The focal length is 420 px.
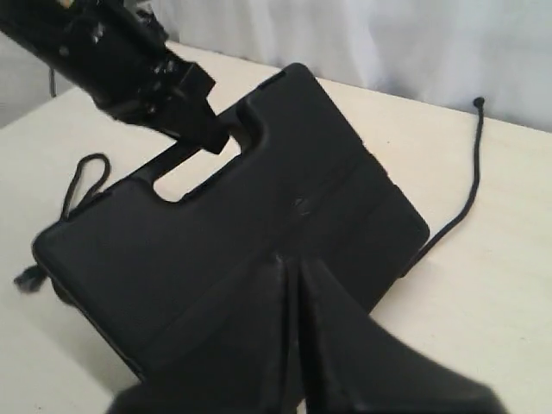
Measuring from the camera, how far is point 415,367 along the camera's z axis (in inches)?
2.45

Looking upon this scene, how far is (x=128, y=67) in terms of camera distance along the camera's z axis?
267 millimetres

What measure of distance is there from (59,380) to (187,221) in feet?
0.708

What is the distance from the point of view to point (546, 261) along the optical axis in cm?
44.8

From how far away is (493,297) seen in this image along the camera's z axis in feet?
1.386

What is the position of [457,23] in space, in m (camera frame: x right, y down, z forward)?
(0.239, -0.219, 0.562)

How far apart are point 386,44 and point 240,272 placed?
0.467 metres

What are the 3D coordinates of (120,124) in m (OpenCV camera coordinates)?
(-0.250, -0.107, 0.689)

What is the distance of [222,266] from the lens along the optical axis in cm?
30.7

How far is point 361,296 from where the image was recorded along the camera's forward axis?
1.187 ft

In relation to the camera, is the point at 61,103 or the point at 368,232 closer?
the point at 368,232

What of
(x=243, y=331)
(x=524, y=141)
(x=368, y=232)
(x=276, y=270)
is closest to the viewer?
(x=243, y=331)

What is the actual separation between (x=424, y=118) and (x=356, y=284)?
0.379m

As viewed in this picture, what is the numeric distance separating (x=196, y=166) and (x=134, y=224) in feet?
1.045

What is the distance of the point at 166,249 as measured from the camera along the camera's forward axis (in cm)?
29.3

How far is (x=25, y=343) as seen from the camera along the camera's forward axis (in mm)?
415

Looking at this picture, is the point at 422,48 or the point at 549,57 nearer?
the point at 549,57
